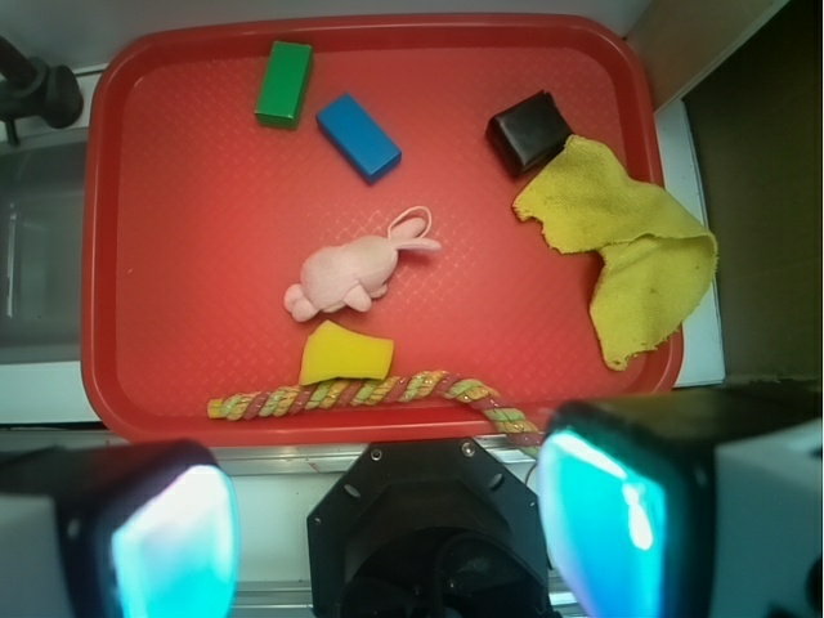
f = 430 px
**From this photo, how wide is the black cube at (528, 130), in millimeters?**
Approx. 50 millimeters.

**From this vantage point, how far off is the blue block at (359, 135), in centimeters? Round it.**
Approx. 29 centimeters.

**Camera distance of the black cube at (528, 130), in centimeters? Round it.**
Approx. 28 centimeters.

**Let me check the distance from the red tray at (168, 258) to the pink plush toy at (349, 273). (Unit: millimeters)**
Approx. 134 millimeters.

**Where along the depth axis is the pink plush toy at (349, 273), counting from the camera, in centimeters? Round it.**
Approx. 26 centimeters.

